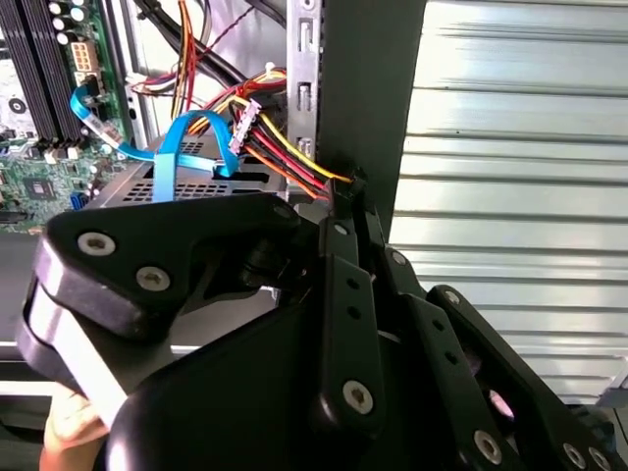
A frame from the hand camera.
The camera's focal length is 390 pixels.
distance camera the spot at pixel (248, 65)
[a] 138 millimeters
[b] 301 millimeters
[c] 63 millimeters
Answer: [b]
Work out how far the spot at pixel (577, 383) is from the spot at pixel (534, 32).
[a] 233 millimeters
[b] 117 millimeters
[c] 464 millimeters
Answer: [c]
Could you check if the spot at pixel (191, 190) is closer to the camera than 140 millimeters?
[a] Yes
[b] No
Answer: [b]
